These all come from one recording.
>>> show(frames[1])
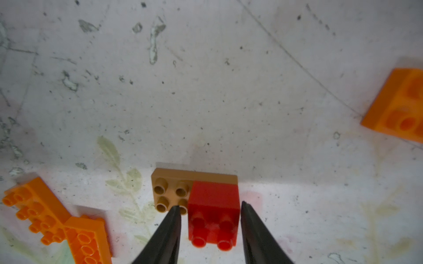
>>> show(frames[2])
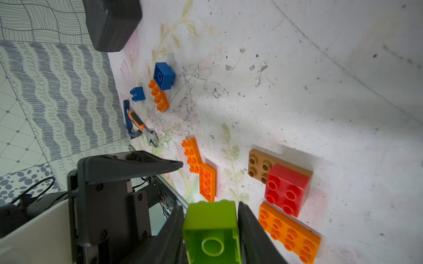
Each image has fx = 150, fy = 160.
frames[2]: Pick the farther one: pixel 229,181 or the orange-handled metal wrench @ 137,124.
the orange-handled metal wrench @ 137,124
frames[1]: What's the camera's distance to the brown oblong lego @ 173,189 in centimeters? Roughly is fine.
11 centimetres
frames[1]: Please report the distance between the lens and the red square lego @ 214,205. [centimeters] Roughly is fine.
9 centimetres
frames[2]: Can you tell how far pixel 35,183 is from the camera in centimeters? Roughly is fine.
50 centimetres
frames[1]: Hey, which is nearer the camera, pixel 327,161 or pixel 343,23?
pixel 343,23
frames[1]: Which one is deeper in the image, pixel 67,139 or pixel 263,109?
pixel 67,139
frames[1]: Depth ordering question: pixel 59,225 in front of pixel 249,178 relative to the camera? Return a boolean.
false
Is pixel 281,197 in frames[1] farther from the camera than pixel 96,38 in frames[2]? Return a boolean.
false
